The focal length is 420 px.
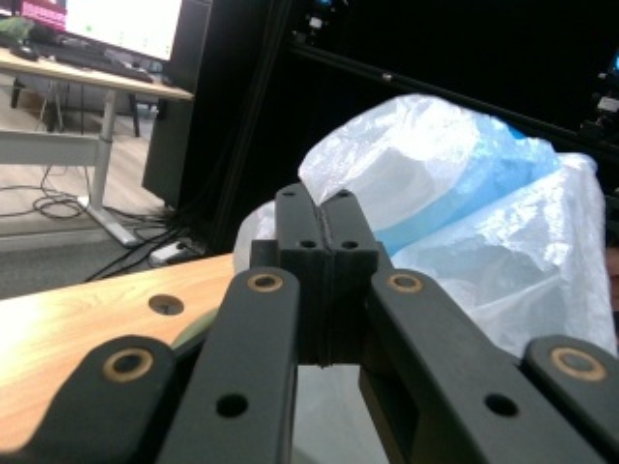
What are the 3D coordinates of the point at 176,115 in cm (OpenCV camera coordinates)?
(-61.3, -54.0, 190.2)

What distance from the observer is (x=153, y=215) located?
2.267m

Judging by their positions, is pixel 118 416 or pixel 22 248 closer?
pixel 118 416

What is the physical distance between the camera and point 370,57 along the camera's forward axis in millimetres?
1454

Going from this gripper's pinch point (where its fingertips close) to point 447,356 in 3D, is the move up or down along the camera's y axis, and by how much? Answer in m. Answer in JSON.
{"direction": "down", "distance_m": 0.022}

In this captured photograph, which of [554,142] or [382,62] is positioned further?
[382,62]

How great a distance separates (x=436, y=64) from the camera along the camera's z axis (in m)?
1.307

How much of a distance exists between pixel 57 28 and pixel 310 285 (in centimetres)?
193.6

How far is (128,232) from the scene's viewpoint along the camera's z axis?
196.0 cm

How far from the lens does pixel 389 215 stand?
0.143 m

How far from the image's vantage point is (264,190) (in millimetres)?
1763

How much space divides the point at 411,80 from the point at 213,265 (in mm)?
883

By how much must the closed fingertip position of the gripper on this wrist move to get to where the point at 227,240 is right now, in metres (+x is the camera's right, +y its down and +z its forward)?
(-0.358, 0.042, 1.698)

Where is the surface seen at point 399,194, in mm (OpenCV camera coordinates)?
(30, -13, 142)

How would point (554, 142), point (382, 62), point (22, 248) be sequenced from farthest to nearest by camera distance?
point (22, 248), point (382, 62), point (554, 142)

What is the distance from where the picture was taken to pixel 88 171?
2328 mm

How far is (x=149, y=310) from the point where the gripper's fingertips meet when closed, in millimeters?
498

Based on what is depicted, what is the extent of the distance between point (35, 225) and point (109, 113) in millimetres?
600

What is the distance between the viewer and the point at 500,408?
5.5 centimetres

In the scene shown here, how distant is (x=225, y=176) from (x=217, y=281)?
1209 mm

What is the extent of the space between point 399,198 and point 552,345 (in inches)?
3.29

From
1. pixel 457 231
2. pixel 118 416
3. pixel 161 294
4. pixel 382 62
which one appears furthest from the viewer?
pixel 382 62

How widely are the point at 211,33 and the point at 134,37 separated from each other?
0.419 meters

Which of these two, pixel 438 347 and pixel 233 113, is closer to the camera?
pixel 438 347

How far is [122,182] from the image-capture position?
8.345ft

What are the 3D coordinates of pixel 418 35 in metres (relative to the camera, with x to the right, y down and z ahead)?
(0.341, -0.618, 1.336)

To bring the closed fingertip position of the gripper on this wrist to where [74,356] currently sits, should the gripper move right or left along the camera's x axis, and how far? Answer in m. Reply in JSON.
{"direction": "left", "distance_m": 0.249}
